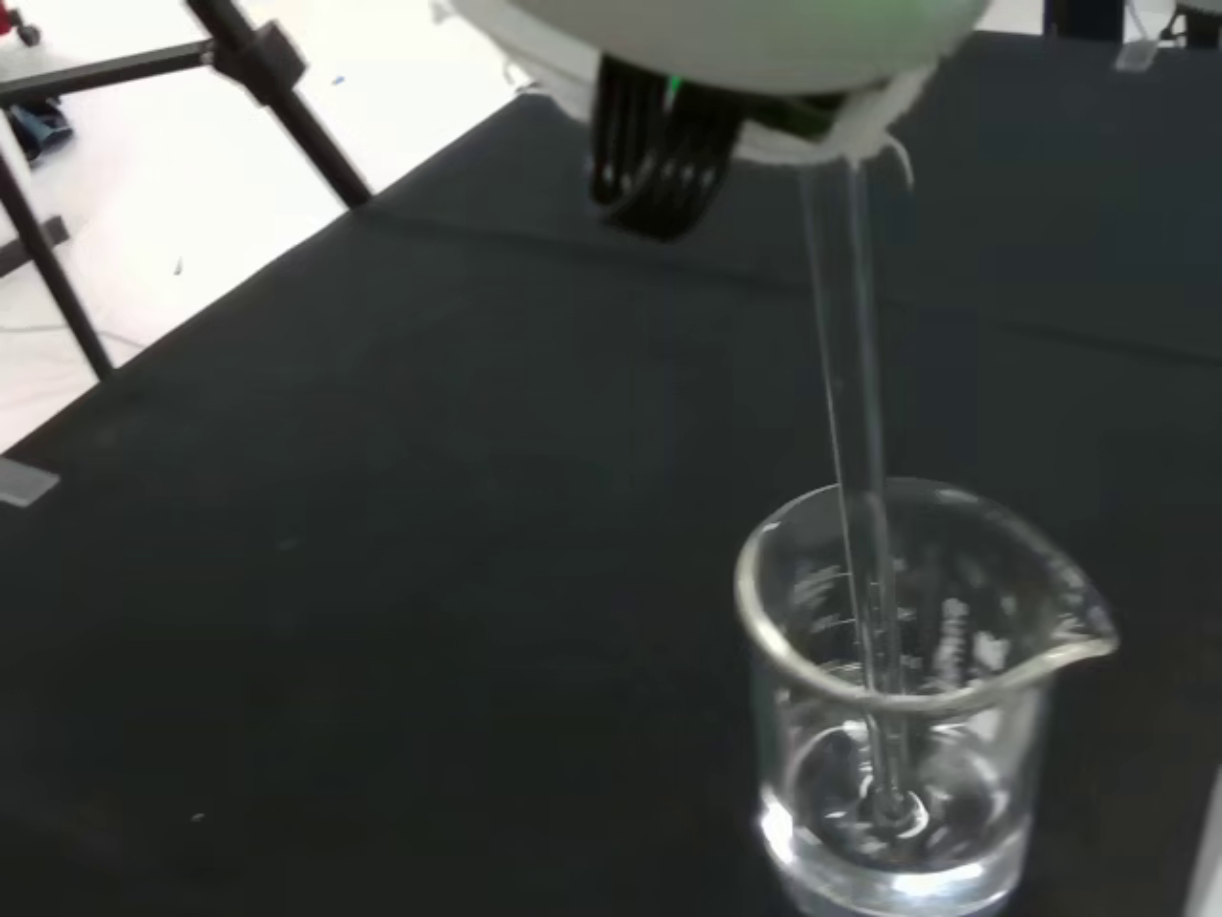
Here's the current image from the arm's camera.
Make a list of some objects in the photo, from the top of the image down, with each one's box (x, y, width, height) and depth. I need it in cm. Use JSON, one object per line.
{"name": "black tripod", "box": [0, 0, 372, 380], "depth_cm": 61.4}
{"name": "clear glass beaker", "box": [737, 480, 380, 437], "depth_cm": 25.3}

